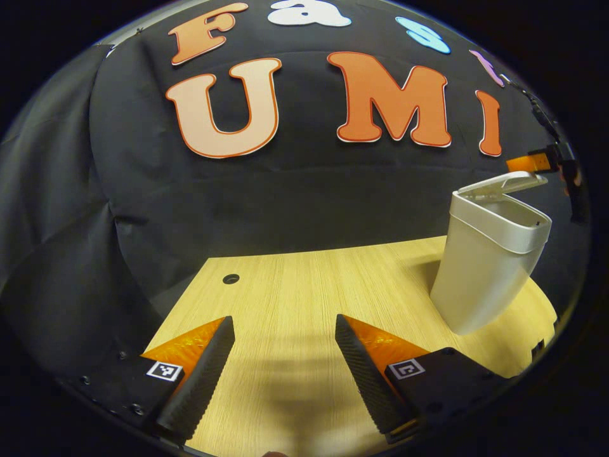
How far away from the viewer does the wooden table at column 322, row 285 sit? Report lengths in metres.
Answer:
About 0.474 metres.
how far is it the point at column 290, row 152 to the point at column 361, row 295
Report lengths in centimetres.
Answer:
About 41.5 centimetres.
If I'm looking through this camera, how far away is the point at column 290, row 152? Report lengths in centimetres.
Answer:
About 45.7 centimetres.
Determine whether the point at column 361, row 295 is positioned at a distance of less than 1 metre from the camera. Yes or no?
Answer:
Yes.
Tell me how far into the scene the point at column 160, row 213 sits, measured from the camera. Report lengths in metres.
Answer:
About 0.498 metres.
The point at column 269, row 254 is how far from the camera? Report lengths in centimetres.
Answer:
About 62.2 centimetres.
